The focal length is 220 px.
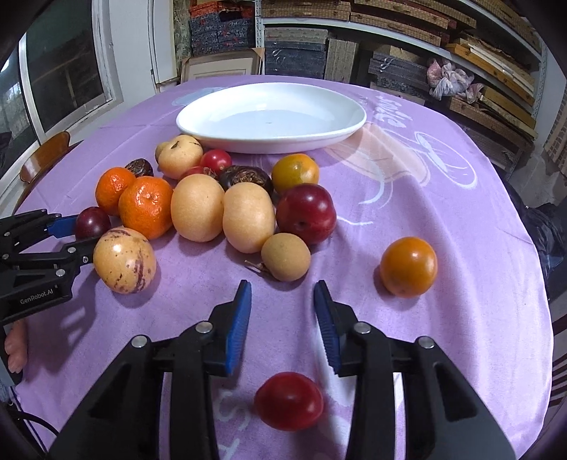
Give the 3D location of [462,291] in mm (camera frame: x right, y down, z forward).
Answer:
(134, 43, 115)

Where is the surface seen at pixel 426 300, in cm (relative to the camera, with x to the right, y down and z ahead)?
(10.1, 4.7, 12.3)

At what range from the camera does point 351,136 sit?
0.255 m

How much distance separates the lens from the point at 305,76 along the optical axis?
1.111 meters

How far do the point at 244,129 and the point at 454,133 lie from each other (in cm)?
49.3

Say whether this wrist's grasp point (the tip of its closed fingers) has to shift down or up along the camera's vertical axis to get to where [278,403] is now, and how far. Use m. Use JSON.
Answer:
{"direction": "down", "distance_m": 0.034}

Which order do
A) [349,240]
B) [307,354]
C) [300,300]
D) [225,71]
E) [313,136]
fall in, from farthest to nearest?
1. [225,71]
2. [313,136]
3. [349,240]
4. [300,300]
5. [307,354]

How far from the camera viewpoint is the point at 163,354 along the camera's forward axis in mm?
62

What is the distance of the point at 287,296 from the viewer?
128mm

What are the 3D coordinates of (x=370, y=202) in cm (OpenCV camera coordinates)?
(8.0, -2.7, 18.3)

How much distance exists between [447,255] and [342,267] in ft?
0.300

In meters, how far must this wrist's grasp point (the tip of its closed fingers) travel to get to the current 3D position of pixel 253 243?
0.035

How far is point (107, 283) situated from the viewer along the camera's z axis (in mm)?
101

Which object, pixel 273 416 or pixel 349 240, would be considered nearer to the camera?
pixel 273 416

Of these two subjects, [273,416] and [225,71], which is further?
[225,71]

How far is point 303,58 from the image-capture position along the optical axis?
1018 mm

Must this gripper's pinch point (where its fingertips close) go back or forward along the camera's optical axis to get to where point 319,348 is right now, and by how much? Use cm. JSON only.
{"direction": "back", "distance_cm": 2.2}

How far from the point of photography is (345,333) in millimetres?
74

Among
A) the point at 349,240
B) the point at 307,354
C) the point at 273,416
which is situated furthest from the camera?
the point at 349,240

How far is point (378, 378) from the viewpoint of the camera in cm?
5.0

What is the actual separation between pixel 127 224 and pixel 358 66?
149.5 centimetres

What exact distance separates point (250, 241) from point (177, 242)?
0.066m

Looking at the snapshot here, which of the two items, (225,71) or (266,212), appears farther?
(225,71)

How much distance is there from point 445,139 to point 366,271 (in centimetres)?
39.7

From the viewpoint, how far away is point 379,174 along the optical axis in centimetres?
21.0

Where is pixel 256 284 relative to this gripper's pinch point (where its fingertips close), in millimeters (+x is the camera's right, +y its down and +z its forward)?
(-16, -4, 4)

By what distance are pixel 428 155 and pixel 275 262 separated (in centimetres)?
29.7
